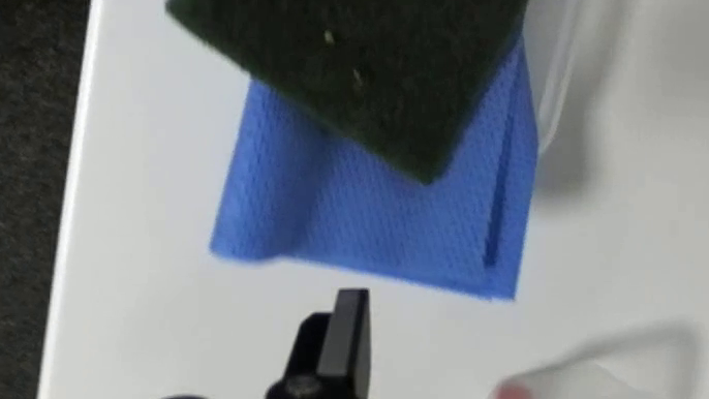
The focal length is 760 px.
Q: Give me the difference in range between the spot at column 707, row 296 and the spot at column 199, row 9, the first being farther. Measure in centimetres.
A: 22.3
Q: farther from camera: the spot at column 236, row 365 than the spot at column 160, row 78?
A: Yep.
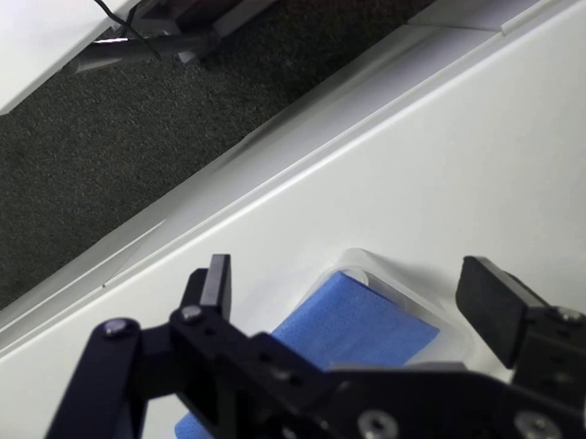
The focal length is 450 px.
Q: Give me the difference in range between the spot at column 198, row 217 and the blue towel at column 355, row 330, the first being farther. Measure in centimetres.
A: 13.3
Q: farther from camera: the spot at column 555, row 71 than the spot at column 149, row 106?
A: Nope.
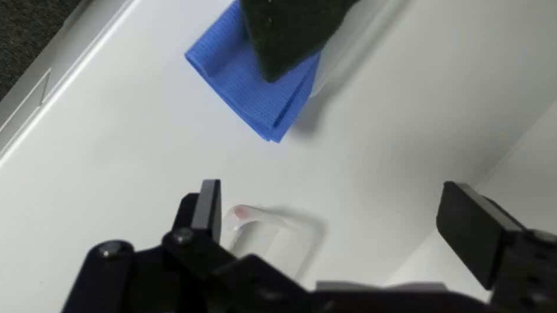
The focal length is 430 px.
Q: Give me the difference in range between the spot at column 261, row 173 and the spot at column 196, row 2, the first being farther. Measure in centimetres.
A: 10.4
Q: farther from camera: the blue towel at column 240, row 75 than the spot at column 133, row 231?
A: Nope.
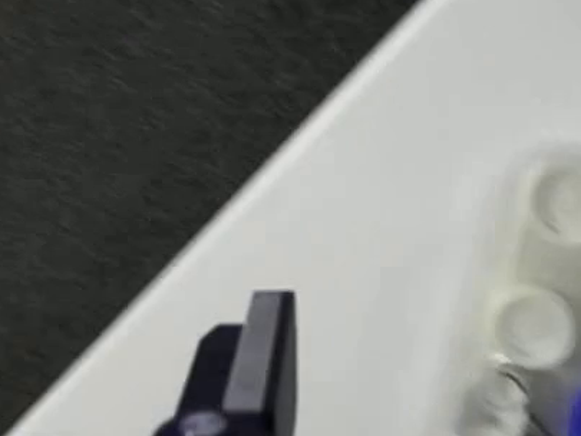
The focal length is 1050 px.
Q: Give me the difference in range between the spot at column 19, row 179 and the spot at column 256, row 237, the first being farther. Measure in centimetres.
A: 109.3
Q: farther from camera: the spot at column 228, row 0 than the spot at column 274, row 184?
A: Yep.
